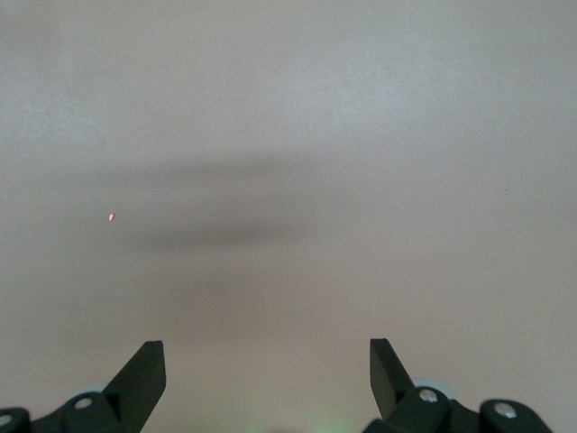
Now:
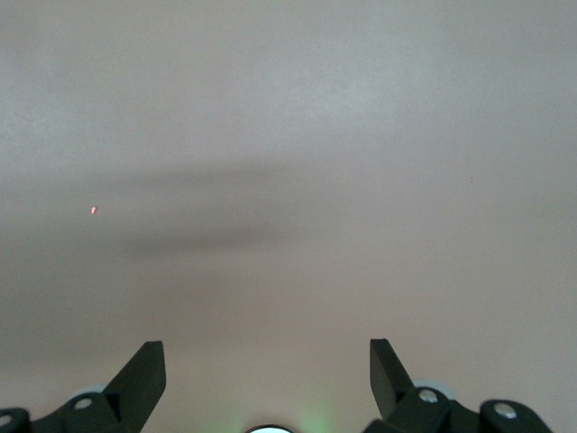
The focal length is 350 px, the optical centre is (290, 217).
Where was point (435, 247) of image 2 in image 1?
[465, 262]
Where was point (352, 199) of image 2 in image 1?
[378, 210]
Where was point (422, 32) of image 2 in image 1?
[457, 35]
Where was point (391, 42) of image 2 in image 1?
[423, 45]
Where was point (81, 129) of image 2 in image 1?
[100, 135]
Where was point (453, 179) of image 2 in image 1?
[486, 190]
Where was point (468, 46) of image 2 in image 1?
[507, 49]
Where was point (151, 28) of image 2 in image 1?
[172, 31]
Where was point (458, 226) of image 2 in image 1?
[490, 241]
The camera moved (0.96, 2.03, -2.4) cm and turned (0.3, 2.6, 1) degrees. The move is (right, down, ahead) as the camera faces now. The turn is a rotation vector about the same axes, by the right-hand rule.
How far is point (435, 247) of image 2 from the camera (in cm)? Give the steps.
Same point in image 1: (465, 262)
Lens distortion: small
Corrected for the turn = (465, 262) rotated by (-0.3, -2.6, -1) degrees = (446, 260)
Parallax in y = 260 - 247 = 13 px
Pixels from centre = 260 - 217 = 43 px
Depth = (focal length × move down - pixels from centre × move ahead) / parallax = (350 × 2.03 - 43 × (-2.4)) / 13 = (710.5 - (-103.2)) / 13 = 813.7 / 13 = 62.6 cm
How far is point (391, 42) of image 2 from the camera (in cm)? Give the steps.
Same point in image 1: (423, 45)
Lens distortion: small
Corrected for the turn = (423, 45) rotated by (-0.3, -2.6, -1) degrees = (402, 48)
Parallax in x = 402 - 391 = 11 px
Pixels from centre = 402 - 290 = 112 px
Depth = (focal length × move right - pixels from centre × move ahead) / parallax = (350 × 0.96 - 112 × (-2.4)) / 11 = (336 - (-268.8)) / 11 = 604.8 / 11 = 55.0 cm
